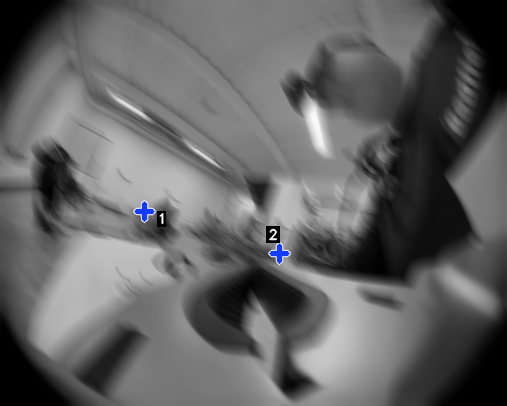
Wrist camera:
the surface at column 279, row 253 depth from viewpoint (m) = 2.91
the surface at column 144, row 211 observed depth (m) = 3.25
